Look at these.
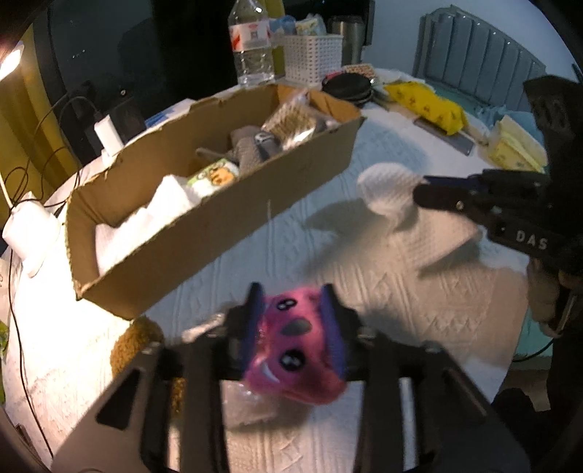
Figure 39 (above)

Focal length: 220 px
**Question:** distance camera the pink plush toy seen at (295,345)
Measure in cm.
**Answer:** Roughly 8.8 cm

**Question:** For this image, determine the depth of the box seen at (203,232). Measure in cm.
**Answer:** Roughly 13.3 cm

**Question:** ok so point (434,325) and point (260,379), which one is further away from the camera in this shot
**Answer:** Point (434,325)

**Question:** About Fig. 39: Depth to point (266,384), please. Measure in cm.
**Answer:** Roughly 8.2 cm

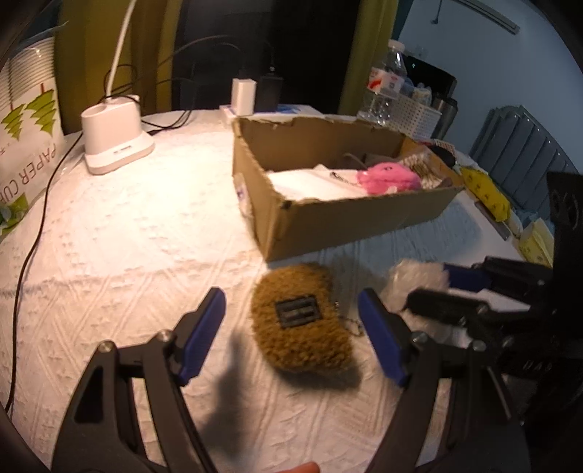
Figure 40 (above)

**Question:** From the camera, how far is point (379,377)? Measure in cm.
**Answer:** Roughly 12.1 cm

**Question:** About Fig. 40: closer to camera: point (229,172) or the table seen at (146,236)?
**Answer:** The table seen at (146,236)

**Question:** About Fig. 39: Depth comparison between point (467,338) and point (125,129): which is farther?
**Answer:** Point (125,129)

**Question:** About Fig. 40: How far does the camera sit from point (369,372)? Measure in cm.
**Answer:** Roughly 12.4 cm

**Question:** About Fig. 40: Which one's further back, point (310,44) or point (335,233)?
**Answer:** Point (310,44)

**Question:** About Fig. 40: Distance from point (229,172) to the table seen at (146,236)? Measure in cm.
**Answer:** Roughly 11.9 cm

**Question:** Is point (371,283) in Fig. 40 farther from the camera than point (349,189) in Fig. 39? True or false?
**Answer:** False

